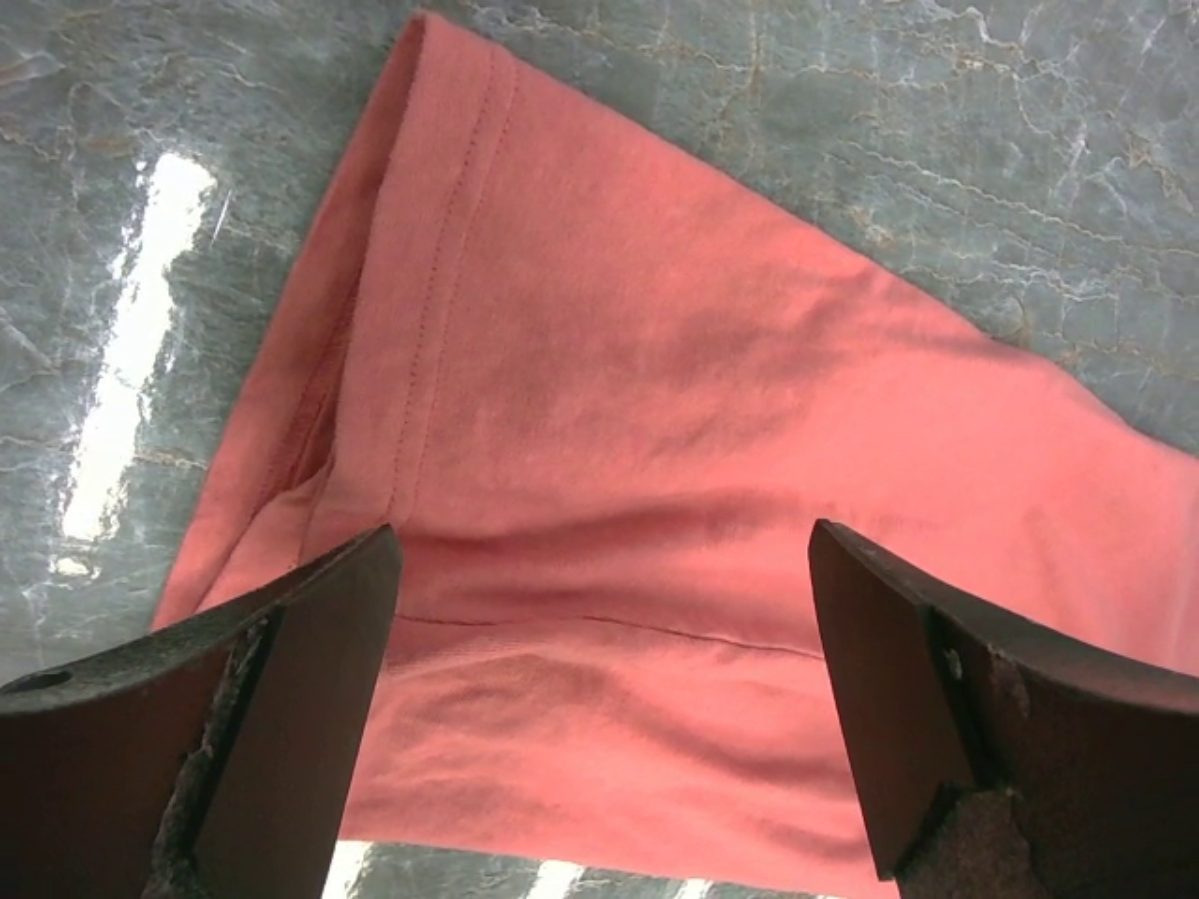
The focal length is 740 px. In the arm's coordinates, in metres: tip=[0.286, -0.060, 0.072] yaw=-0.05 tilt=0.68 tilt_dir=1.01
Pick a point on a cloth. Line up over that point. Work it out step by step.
Cloth: at (555, 354)
Where the gripper would land: (536, 475)
Error right in the image ≈ 0.007 m
Error up in the image ≈ 0.031 m
Image right, in the arm's axes = (cos(yaw), sin(yaw)) = (cos(-0.05), sin(-0.05)) = (0.999, -0.050)
Image up, in the arm's axes = (-sin(yaw), cos(yaw)) = (0.050, 0.999)
Move = error right · image right + error up · image up = 0.007 · (0.999, -0.050) + 0.031 · (0.050, 0.999) = (0.009, 0.031) m
New position = tip + move = (0.286, -0.060) + (0.009, 0.031) = (0.295, -0.029) m
Distance to move = √(0.009² + 0.031²) = 0.032 m
Lined up already (within 0.02 m)? 0.032 ≥ 0.02, so no
